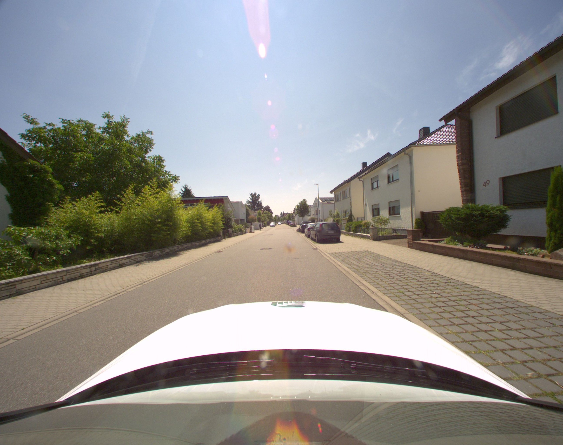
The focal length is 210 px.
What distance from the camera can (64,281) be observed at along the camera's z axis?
6134 mm

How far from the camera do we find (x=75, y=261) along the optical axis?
865cm

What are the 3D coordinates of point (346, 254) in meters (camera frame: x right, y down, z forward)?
(2.83, 1.52, 9.77)

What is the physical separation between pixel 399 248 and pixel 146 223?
43.1 feet

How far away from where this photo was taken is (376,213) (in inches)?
875

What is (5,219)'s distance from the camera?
8.38 meters

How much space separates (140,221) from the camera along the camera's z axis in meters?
10.9

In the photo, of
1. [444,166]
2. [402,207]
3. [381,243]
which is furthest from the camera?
[402,207]

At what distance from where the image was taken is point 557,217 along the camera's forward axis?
5.64 metres

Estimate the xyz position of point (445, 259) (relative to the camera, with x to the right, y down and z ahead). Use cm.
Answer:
(565, 134, 745)

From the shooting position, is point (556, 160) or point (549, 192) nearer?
point (549, 192)

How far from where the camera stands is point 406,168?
15708mm

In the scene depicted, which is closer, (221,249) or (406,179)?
(221,249)

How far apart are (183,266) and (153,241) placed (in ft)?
12.2

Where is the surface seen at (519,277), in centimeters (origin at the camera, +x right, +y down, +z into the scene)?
(557, 132, 501)

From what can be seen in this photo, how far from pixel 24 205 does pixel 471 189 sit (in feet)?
65.3

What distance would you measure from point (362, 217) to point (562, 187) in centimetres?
2302

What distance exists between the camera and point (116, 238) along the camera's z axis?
10.4m

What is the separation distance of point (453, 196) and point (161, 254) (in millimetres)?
18807

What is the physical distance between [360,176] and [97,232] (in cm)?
2732

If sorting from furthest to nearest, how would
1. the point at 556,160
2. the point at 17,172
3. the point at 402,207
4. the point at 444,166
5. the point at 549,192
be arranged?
the point at 402,207 > the point at 444,166 > the point at 17,172 > the point at 556,160 > the point at 549,192

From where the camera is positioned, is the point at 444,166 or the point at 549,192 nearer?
the point at 549,192

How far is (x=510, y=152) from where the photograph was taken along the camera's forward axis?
27.2ft
